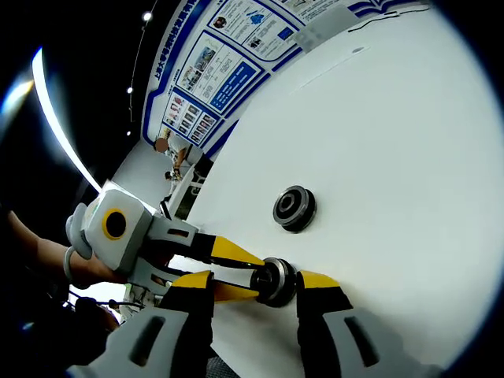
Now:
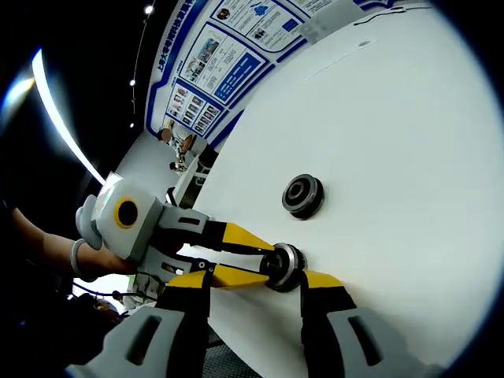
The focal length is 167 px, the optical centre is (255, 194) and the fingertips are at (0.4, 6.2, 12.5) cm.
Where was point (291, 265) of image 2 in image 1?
[281, 280]
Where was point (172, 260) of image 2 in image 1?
[161, 272]
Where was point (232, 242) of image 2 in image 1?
[221, 256]
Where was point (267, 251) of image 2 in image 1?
[257, 266]
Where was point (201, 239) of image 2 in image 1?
[190, 251]
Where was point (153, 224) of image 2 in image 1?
[142, 235]
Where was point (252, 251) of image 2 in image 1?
[242, 265]
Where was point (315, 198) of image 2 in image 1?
[306, 211]
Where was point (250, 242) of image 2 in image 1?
[240, 256]
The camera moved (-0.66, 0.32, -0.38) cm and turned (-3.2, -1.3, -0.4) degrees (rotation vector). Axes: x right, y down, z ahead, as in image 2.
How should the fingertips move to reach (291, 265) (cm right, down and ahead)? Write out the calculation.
Match in image 1: (281, 280)
Lens distortion: small
Without the rotation = (281, 280) rotated by (3.2, 1.3, 0.4) degrees = (284, 269)
Disparity in x = 284 - 291 = -7 px, too small to triangulate
Estimated depth ≈ 12.1 cm
Right of the camera ≈ 2.8 cm
Down from the camera ≈ 5.6 cm
Offset = (right, down, depth) - fingertips = (2.8, 5.6, 12.1) - (0.4, 6.2, 12.5) = (2.4, -0.6, -0.4) cm
Between the fingers? maybe
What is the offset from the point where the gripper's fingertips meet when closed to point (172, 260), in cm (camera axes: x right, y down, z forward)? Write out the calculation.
Match in image 1: (161, 272)
Lens distortion: too large to triangulate
Estimated depth ≈ 13.3 cm
Right of the camera ≈ -7.7 cm
Down from the camera ≈ 6.1 cm
Offset = (right, down, depth) - fingertips = (-7.7, 6.1, 13.3) - (0.4, 6.2, 12.5) = (-8.1, -0.1, 0.8) cm
Between the fingers? no
